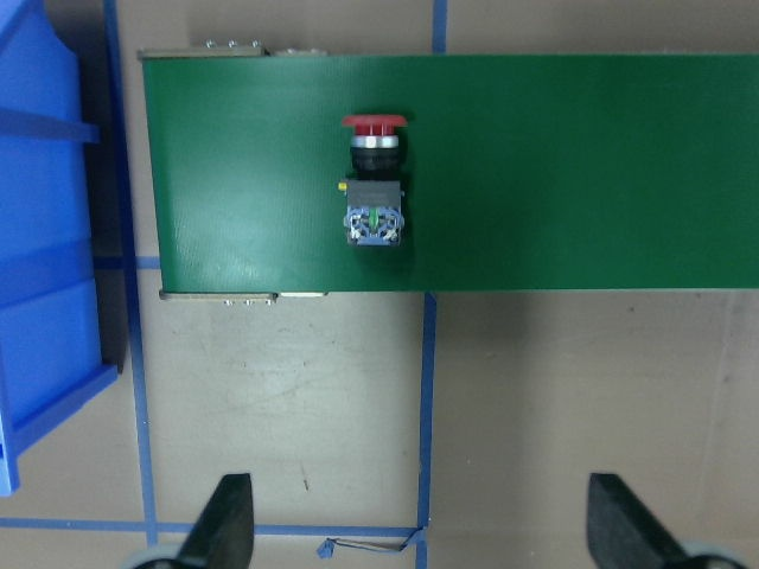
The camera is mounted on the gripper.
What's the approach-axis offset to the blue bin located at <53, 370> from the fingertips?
8.6 inches
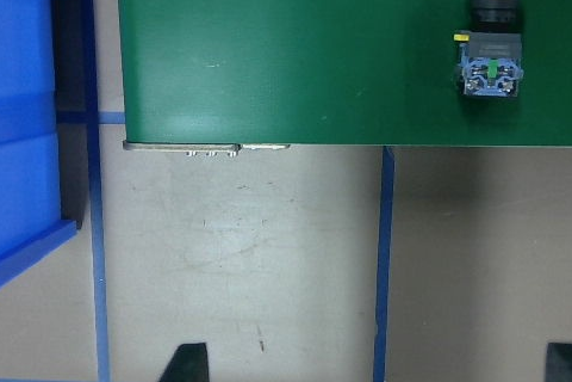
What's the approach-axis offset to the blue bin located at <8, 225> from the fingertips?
8.5 inches
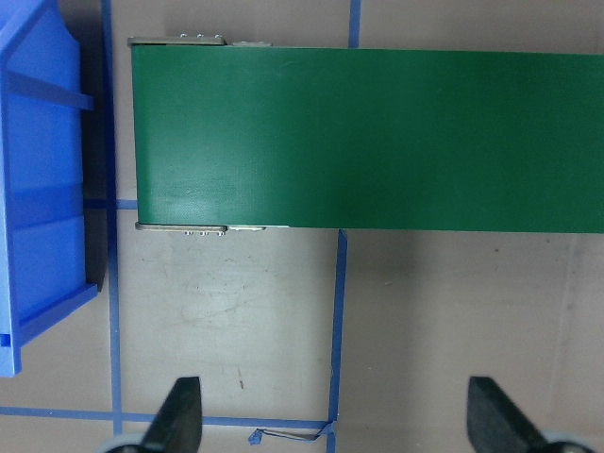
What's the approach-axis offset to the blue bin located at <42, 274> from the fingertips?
8.6 inches
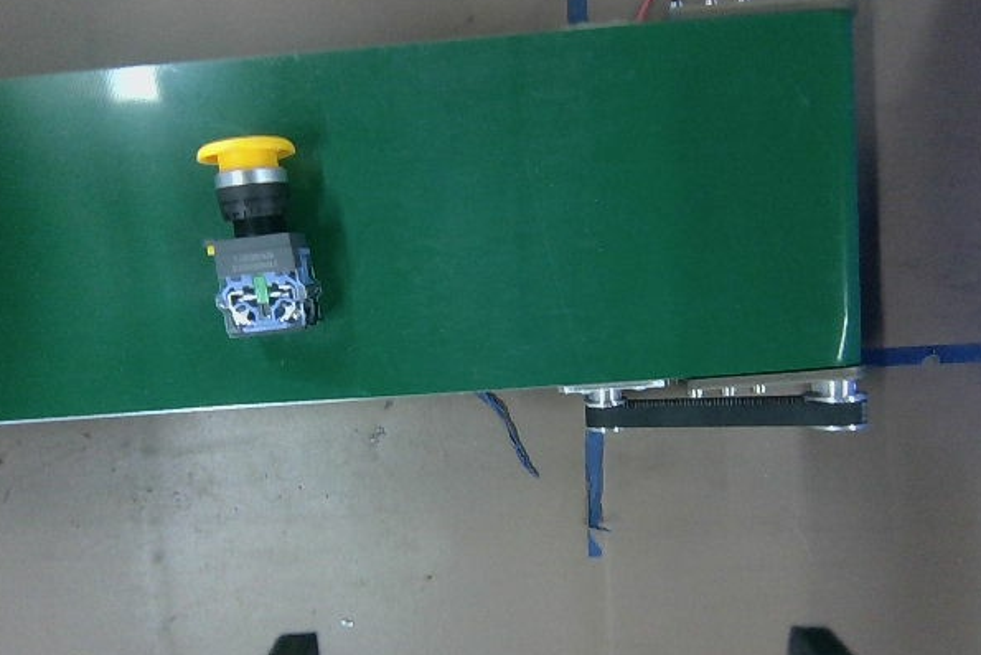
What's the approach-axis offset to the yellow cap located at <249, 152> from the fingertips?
6.6 inches
